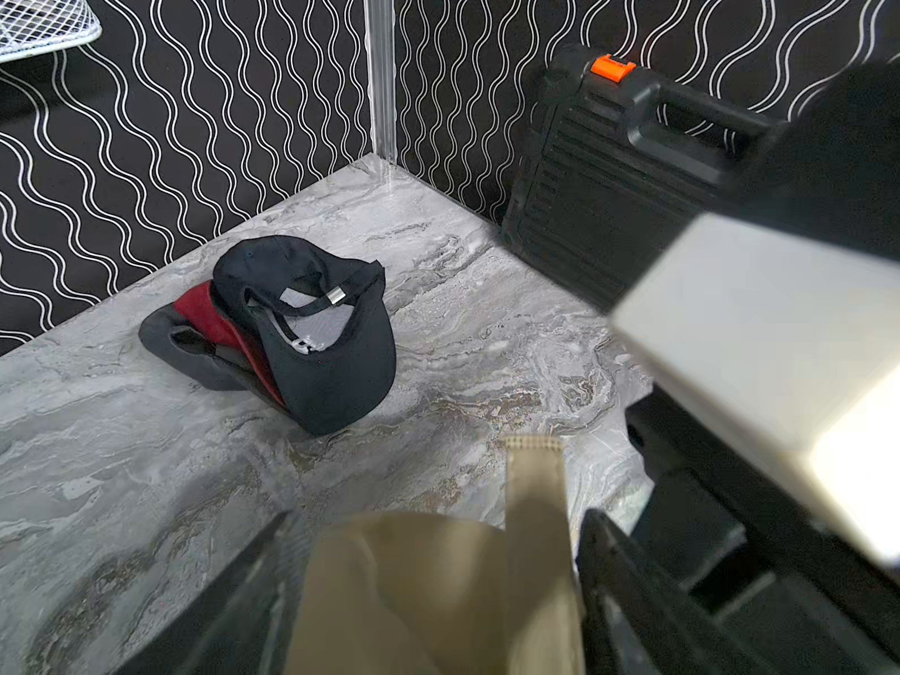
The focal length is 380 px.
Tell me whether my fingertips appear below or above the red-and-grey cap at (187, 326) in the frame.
below
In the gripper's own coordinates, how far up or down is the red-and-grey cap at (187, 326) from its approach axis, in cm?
down 10.6 centimetres
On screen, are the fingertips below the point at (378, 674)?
no
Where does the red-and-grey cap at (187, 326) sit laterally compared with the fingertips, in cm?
left 28.2 centimetres
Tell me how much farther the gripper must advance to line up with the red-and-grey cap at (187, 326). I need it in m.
0.305 metres
